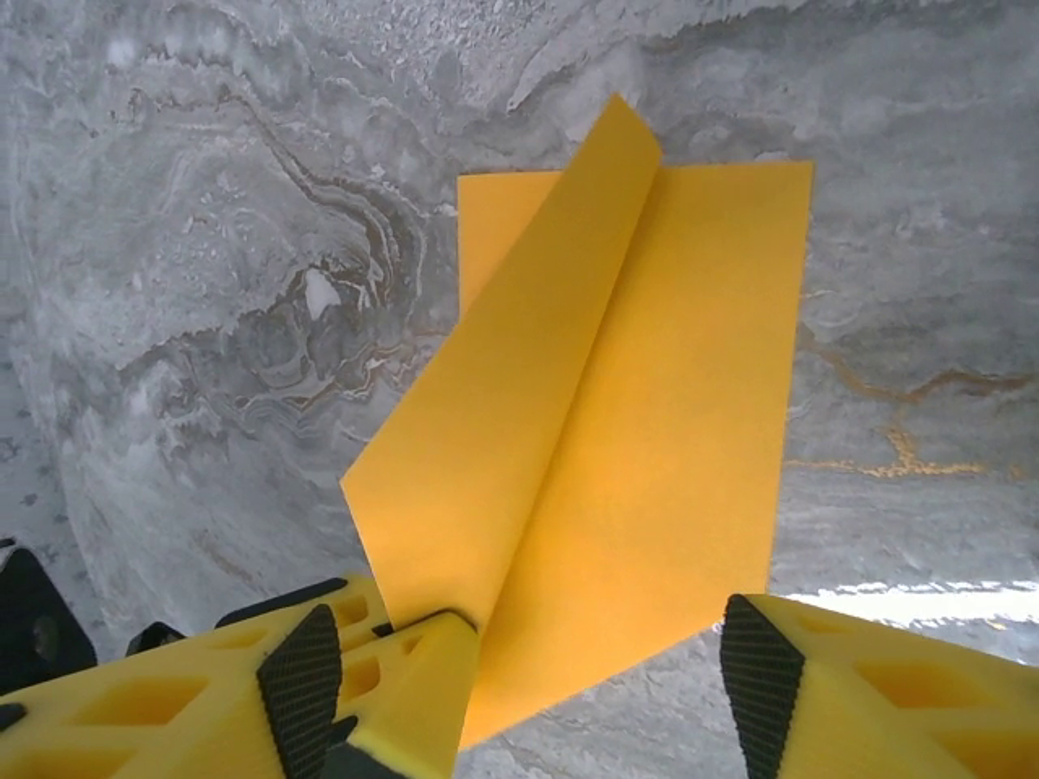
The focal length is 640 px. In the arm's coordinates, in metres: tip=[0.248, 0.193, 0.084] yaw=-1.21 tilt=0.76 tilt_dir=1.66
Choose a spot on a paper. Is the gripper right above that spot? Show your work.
Paper: pixel (635, 456)
Spot straight below the gripper: (735, 485)
Error right in the image: about -0.025 m
Error up in the image: about 0.002 m
Image right, in the arm's axes = (cos(yaw), sin(yaw)) = (cos(-1.21), sin(-1.21)) = (0.353, -0.936)
Image up, in the arm's axes = (-sin(yaw), cos(yaw)) = (0.936, 0.353)
Move = error right * image right + error up * image up = -0.025 * (0.353, -0.936) + 0.002 * (0.936, 0.353) = (-0.007, 0.024) m
Target = tip + move = (0.248, 0.193) + (-0.007, 0.024) = (0.241, 0.217) m
Length of the move = sqrt((-0.007)^2 + 0.024^2) = 0.025 m
Lined up (within 0.02 m)? 0.025 >= 0.02, so no
